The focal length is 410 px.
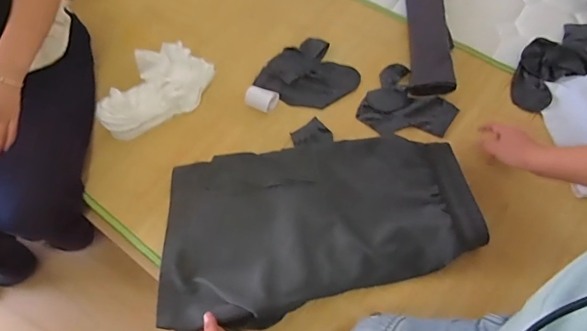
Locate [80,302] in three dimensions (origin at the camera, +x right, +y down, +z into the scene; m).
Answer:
(-0.556, 0.358, 1.065)

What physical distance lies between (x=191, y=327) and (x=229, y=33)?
677 mm

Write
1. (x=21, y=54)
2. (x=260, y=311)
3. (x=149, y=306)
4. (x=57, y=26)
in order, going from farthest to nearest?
(x=149, y=306), (x=57, y=26), (x=21, y=54), (x=260, y=311)

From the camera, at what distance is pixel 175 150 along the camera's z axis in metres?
0.863

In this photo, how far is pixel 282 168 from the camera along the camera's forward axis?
0.774 m

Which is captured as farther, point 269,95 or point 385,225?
point 269,95

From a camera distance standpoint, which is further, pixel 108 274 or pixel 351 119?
pixel 108 274

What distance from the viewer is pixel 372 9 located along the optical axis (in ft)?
3.268

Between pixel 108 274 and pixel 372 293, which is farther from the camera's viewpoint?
pixel 108 274

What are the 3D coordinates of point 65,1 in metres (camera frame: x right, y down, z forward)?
(-0.562, -0.404, 1.014)

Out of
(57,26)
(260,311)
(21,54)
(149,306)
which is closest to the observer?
(260,311)

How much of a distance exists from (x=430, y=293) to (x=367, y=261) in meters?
0.117

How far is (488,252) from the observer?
0.709 meters

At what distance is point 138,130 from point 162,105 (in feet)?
0.241

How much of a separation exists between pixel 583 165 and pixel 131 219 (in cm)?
75.2

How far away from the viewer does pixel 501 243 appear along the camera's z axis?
716mm

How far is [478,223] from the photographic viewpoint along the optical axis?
0.674 meters

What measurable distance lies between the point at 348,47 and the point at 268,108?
0.260 metres

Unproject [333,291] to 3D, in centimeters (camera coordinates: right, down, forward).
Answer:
(6.7, 21.2, 68.6)

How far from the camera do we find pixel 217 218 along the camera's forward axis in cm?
75.6

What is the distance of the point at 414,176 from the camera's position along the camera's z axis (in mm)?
738

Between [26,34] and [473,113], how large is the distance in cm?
85.8

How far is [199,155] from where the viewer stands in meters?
0.855
